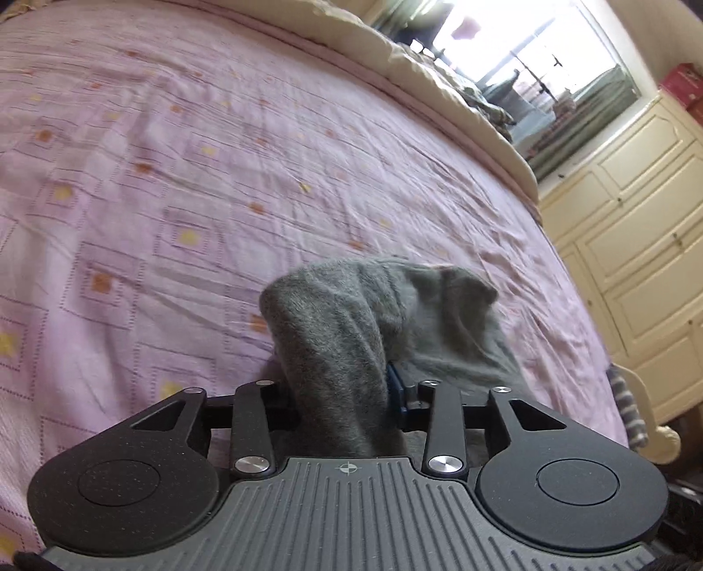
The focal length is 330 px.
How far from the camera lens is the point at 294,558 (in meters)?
0.04

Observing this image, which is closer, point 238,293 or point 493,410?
point 493,410

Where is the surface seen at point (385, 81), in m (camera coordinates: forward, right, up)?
(0.613, 0.081, 0.471)

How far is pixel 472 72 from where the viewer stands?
2019mm

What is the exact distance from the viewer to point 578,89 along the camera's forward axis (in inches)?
75.18

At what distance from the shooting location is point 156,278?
0.13 metres

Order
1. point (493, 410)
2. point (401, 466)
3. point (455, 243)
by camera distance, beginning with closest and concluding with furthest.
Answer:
point (401, 466) < point (493, 410) < point (455, 243)

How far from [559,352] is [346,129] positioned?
1.368ft

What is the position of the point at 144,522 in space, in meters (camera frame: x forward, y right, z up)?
(0.038, -0.036, -0.040)

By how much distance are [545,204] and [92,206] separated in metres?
2.57

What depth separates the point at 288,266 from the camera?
0.585ft

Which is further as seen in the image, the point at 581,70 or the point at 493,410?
the point at 581,70

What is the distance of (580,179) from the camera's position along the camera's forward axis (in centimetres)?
178.7

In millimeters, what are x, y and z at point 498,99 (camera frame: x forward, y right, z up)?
(1718, 996, 1290)

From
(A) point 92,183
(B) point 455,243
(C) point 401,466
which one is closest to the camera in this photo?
(C) point 401,466

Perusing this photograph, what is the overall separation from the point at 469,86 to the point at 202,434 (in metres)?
1.43

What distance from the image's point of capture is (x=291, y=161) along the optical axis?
0.793 ft

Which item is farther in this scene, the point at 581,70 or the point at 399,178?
the point at 581,70

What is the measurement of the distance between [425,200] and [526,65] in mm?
2456

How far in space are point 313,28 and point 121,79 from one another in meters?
0.48

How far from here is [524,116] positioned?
186.4 cm

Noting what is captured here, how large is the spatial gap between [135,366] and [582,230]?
7.725 feet

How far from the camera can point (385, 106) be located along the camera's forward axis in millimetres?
544
